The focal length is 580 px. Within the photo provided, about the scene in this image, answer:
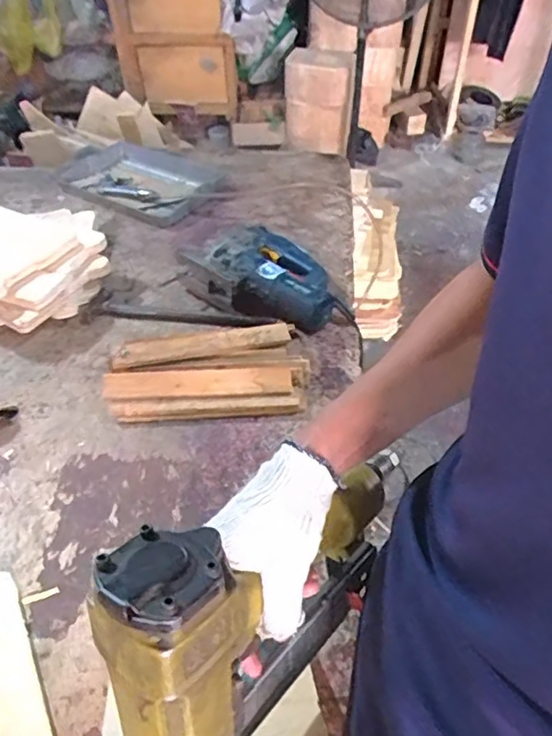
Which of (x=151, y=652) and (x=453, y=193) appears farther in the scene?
(x=453, y=193)

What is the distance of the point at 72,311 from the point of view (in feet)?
2.911

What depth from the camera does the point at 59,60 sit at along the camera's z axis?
7.577ft

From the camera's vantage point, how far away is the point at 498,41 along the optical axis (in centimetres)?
220.9

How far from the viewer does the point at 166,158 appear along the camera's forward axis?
1.245 meters

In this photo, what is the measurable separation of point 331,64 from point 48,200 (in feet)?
4.631

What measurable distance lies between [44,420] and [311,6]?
1.954 meters

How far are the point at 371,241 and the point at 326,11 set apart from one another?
849 mm

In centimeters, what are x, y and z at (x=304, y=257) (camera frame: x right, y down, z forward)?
(4.7, -18.0, 93.9)

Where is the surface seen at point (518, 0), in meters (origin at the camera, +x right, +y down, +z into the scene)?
(0.882, -1.338, 2.103)

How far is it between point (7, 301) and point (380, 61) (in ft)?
6.389

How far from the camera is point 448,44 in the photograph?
7.648 ft

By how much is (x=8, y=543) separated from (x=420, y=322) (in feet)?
1.692

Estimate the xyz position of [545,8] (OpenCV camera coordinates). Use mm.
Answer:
(1056, -1408, 2262)

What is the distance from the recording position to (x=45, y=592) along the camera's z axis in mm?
612

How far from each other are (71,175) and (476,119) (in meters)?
1.923

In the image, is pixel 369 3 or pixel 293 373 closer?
pixel 293 373

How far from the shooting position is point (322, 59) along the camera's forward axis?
2114 millimetres

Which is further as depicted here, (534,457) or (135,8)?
(135,8)

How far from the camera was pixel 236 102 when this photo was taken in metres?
2.366

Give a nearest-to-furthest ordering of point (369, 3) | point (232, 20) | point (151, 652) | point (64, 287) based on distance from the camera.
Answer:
point (151, 652) → point (64, 287) → point (369, 3) → point (232, 20)

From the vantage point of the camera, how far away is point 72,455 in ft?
2.395

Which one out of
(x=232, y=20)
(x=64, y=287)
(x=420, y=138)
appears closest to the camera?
(x=64, y=287)
